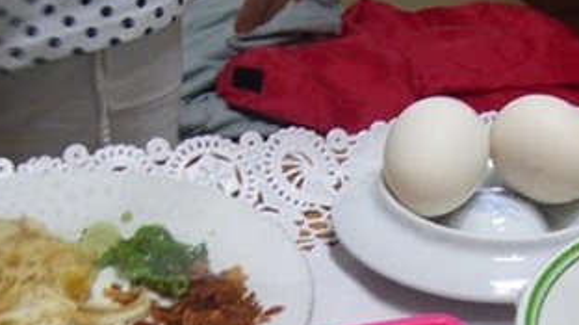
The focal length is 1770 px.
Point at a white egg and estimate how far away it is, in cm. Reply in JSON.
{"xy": [435, 155], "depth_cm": 76.7}
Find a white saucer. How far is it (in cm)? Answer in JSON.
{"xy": [470, 238], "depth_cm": 75.7}
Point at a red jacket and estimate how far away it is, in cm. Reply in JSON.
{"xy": [425, 65], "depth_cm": 130.2}
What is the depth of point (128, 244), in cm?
75.6
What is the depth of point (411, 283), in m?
0.75
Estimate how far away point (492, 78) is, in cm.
130.0
